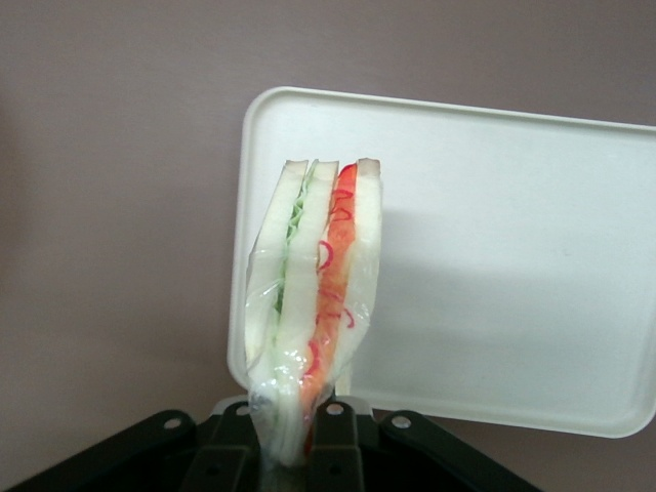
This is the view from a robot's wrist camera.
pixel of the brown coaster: Not found.
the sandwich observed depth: 13.9 centimeters.
